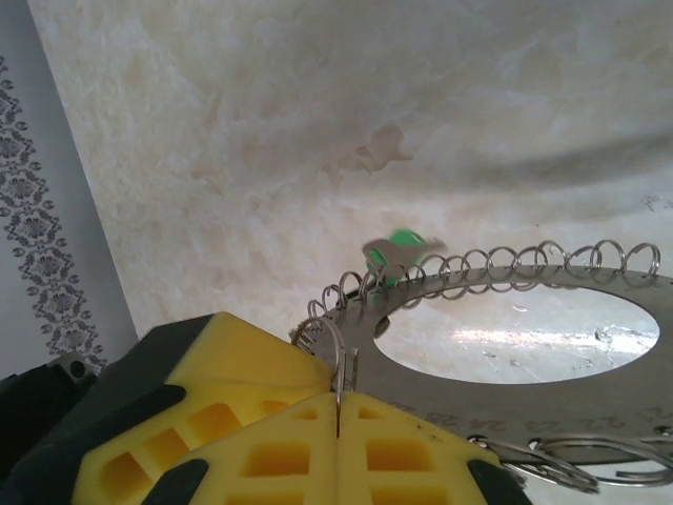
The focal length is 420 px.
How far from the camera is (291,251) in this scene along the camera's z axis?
37.3cm

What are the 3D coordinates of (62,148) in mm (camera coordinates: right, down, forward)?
(-432, -170, 645)

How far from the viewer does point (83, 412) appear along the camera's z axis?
99mm

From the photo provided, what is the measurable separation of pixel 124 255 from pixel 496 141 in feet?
1.784

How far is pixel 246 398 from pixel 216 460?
0.122 ft

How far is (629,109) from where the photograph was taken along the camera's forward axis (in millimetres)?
197

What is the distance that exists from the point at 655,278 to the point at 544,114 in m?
0.102

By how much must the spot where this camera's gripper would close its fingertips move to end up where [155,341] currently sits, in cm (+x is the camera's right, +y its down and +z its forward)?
(-5.6, -1.0, 3.2)

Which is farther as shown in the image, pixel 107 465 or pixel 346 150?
pixel 346 150

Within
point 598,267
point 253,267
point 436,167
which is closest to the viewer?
point 598,267

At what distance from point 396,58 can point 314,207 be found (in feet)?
0.425

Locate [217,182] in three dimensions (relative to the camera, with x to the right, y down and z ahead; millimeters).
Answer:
(-120, -75, 414)

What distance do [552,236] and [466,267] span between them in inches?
2.24

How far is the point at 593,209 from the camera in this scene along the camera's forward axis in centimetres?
21.8

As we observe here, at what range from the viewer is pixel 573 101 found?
8.27 inches

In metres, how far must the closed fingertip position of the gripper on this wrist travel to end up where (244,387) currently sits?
0.024

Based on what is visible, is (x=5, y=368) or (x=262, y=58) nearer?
(x=262, y=58)

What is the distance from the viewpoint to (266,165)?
0.363m

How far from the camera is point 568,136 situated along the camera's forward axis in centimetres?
21.6

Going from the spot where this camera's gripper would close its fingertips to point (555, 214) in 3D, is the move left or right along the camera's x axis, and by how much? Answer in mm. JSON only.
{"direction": "right", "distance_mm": 122}

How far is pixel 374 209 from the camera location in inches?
12.01

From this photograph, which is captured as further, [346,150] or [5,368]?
[5,368]

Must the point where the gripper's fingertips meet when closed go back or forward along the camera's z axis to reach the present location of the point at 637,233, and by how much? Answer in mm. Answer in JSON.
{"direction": "forward", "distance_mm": 115}

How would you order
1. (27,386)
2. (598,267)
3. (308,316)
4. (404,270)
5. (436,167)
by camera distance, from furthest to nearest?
(308,316) → (404,270) → (436,167) → (598,267) → (27,386)

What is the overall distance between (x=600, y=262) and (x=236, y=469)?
0.227 meters

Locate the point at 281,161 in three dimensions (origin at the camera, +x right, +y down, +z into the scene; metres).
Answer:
(-0.047, -0.081, 0.351)

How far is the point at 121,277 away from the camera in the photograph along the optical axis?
62.9cm
